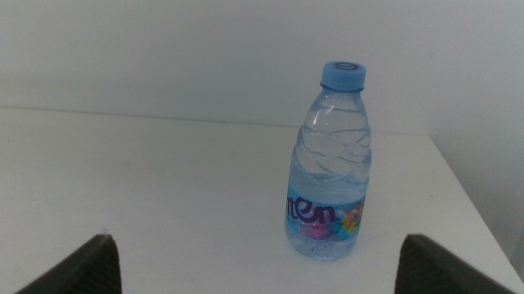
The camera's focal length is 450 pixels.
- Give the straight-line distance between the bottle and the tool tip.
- 23.9 cm
